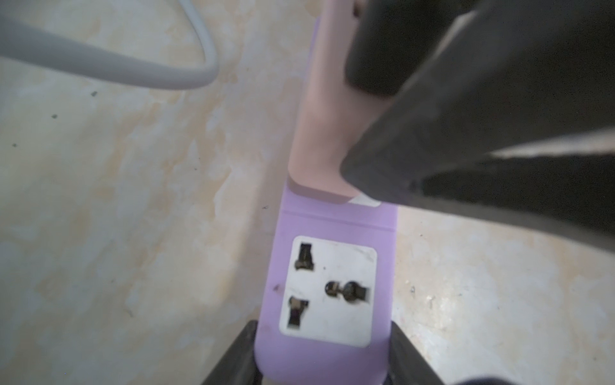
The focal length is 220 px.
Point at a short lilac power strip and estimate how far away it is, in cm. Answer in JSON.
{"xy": [298, 357], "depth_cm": 6.8}
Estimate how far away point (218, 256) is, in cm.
10.3
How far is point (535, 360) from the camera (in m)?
0.102
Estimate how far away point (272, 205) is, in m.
0.110
